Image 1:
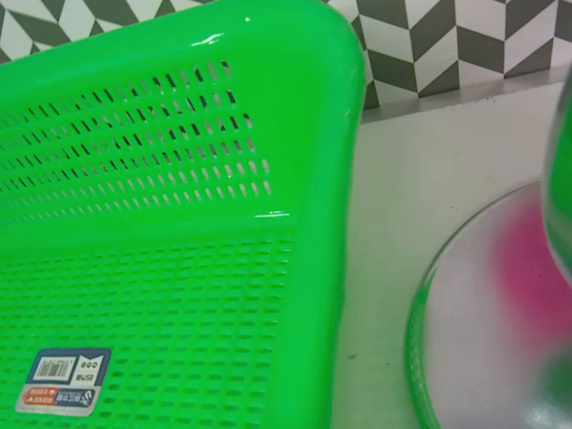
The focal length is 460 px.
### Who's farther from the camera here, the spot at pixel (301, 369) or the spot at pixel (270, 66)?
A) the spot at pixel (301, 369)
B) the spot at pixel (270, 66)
B

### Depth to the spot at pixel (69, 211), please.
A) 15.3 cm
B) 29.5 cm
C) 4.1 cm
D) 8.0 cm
B

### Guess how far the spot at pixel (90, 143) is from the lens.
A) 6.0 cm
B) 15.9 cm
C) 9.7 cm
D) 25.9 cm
D

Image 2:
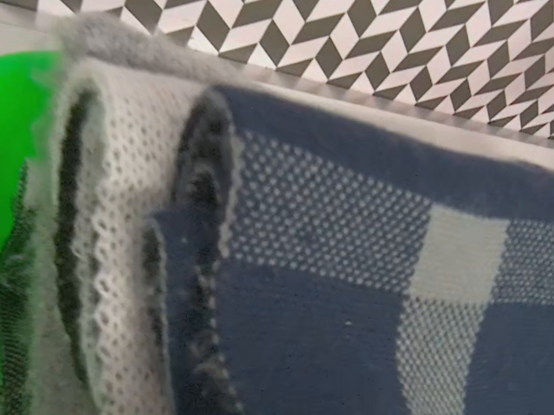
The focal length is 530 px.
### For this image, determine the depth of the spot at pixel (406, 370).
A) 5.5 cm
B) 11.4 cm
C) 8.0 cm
B

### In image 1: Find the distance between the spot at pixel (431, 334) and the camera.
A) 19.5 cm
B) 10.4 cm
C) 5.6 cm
A

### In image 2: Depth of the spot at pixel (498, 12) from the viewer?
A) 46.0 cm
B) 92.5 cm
A

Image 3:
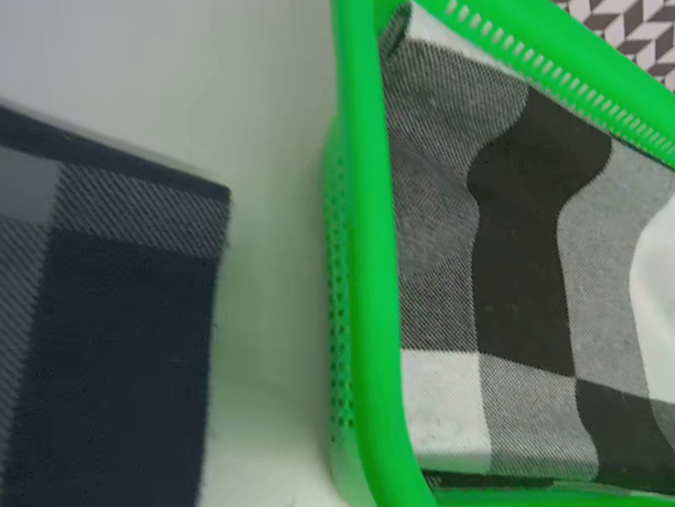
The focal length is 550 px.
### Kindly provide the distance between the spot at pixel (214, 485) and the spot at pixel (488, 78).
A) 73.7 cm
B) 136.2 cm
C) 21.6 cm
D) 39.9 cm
C

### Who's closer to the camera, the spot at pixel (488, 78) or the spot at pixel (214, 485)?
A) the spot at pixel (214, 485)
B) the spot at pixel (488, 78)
A

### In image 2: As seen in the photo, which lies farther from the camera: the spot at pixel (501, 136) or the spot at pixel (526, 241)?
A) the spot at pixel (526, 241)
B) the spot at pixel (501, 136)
B

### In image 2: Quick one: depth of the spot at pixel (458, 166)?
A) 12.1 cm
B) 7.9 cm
A

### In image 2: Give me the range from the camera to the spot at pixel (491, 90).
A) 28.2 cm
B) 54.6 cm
B

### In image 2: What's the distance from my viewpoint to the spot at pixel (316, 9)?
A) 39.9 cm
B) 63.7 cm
A

